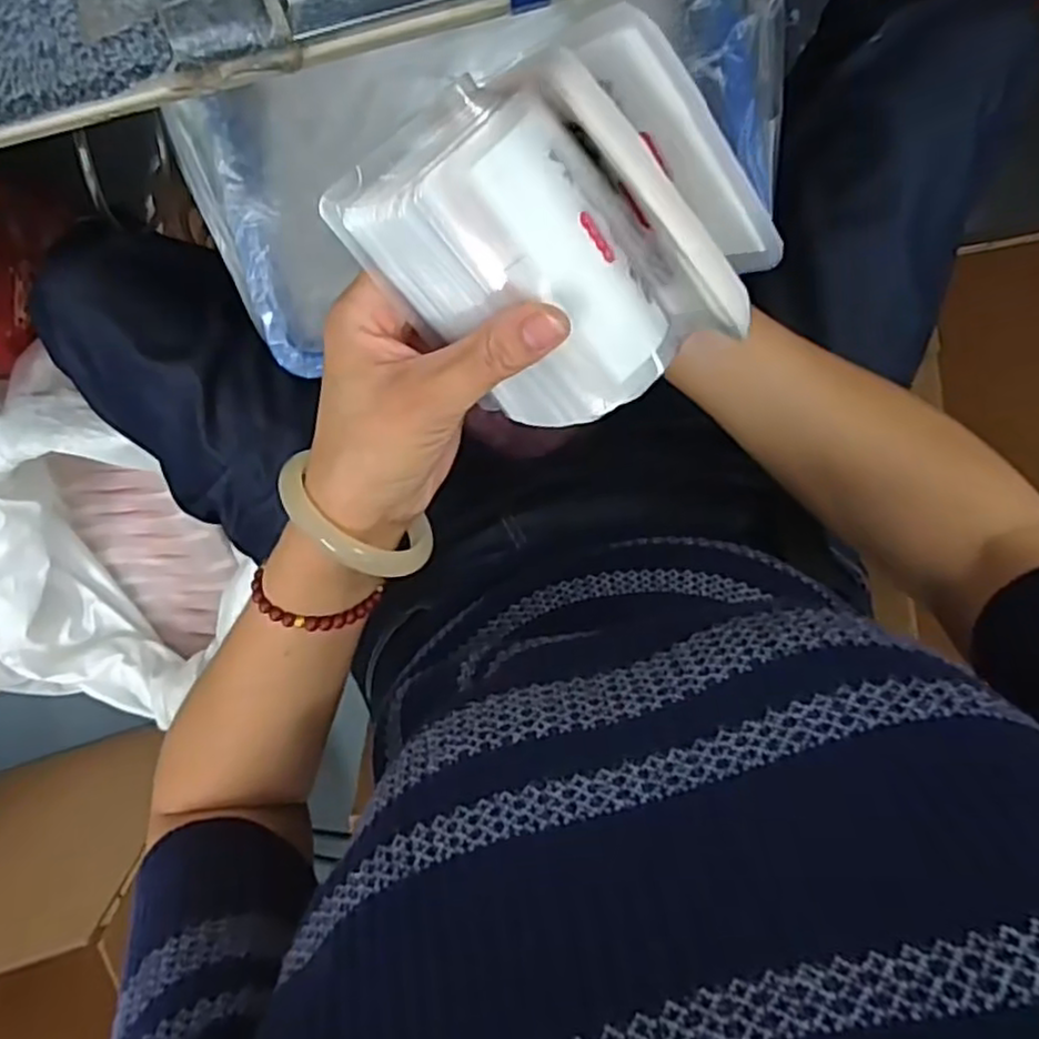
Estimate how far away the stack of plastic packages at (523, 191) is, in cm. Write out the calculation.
Edge pixels: (360, 267), (688, 72)
Actual size ≈ 13.6 cm
Apparent size = sqrt((688 - 360)^2 + (267 - 72)^2) = 382 px
Focal length ≈ 770 px
Distance = focal length * actual size / apparent size = 770 * 13.6 / 382 = 27.4 cm
